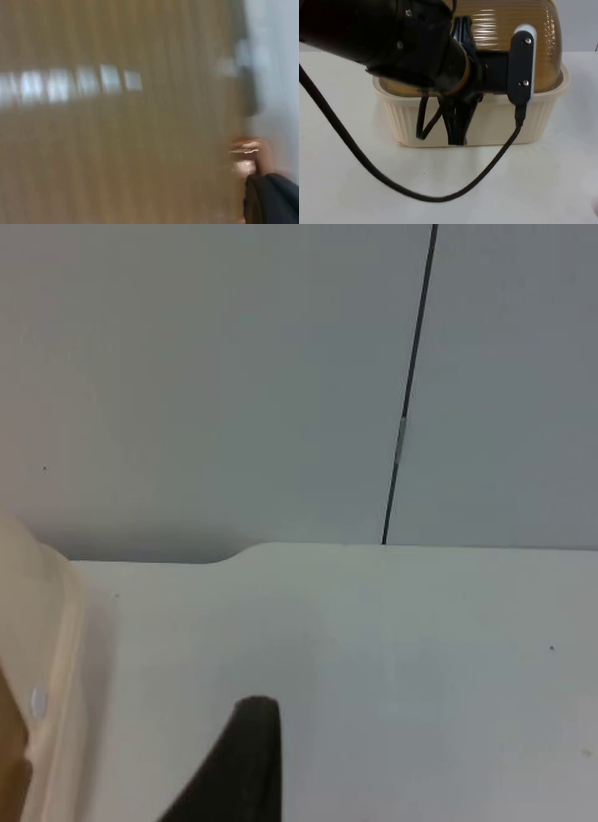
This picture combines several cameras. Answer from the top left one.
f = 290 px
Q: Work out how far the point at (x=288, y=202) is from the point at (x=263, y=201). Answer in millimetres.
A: About 13 mm
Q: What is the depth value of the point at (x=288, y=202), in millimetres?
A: About 99 mm
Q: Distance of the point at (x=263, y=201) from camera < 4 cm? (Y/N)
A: N
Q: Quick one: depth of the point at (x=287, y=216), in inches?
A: About 3.4 in
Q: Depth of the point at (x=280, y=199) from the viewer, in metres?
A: About 0.101 m
